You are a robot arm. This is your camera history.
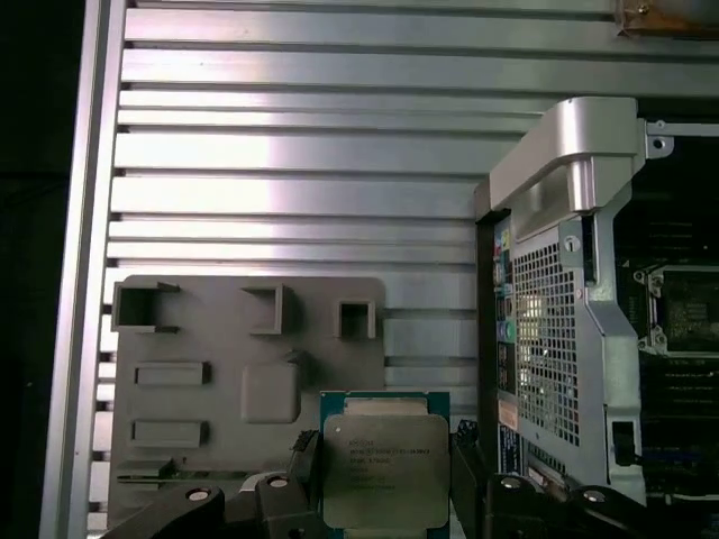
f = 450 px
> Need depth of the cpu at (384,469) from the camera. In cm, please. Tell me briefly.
Depth: 14.9cm.
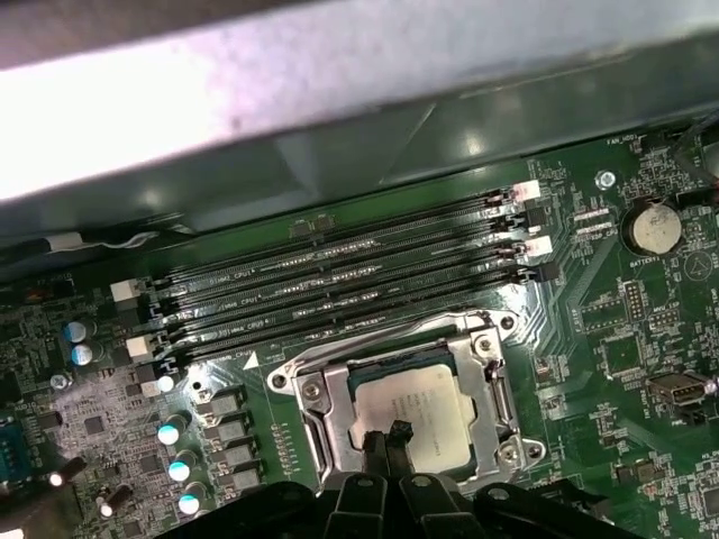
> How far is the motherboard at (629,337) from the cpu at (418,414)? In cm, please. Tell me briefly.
About 9.5cm, straight-line.
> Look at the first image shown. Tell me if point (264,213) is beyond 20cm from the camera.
yes
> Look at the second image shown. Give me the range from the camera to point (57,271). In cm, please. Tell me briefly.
17.1cm from the camera.
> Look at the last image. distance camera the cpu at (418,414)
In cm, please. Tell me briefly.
About 17.4cm.
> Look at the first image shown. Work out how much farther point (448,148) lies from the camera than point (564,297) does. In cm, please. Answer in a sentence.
Point (448,148) is farther by 14.4cm.
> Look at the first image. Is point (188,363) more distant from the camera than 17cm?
yes
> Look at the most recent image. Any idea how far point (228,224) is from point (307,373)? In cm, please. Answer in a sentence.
My estimate is 6.6cm.
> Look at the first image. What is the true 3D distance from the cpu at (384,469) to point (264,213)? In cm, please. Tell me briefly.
approx 27.7cm
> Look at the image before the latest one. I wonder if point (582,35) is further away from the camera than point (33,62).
no
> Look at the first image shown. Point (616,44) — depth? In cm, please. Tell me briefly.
Close to 40.7cm.
